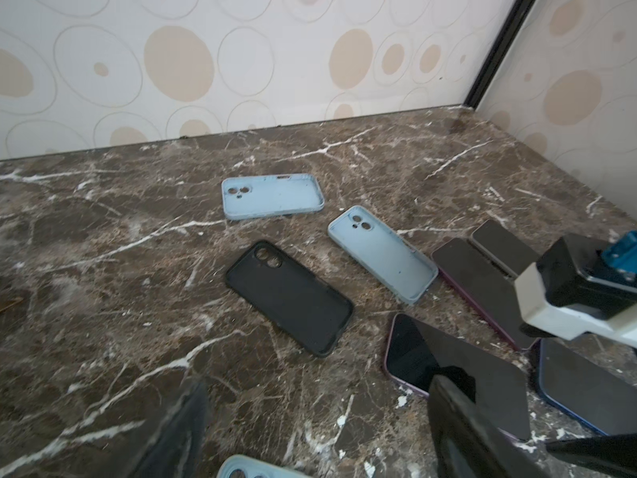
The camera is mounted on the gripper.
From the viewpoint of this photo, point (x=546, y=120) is 65 centimetres away.
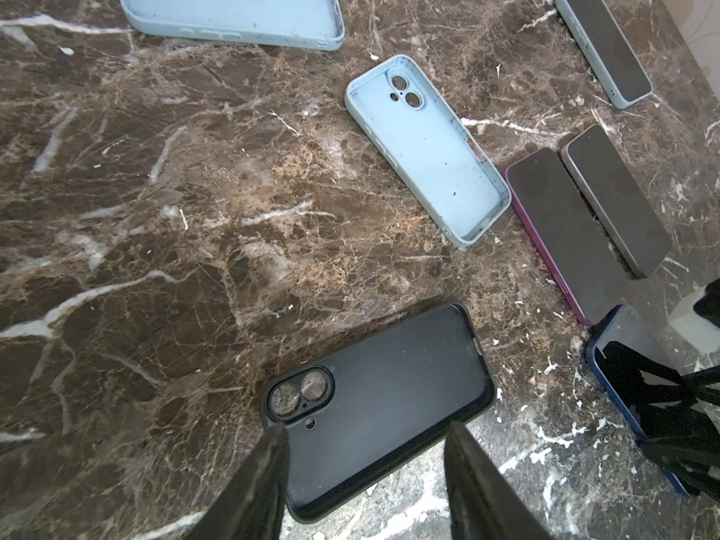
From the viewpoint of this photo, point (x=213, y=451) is 16 centimetres away.
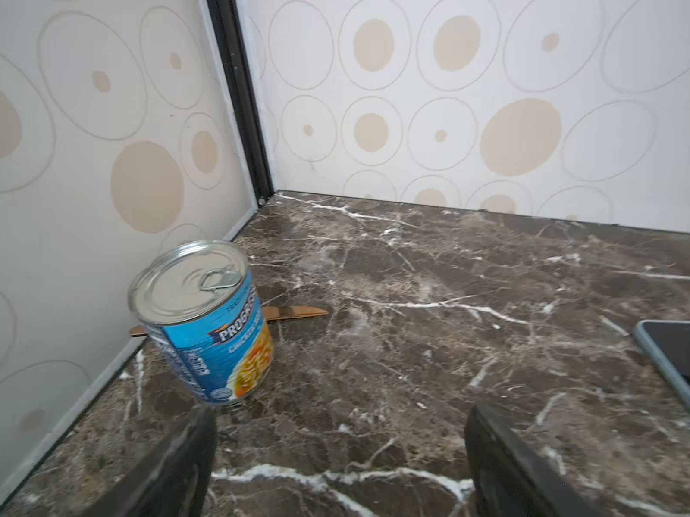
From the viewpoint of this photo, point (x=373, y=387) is 27 centimetres away.
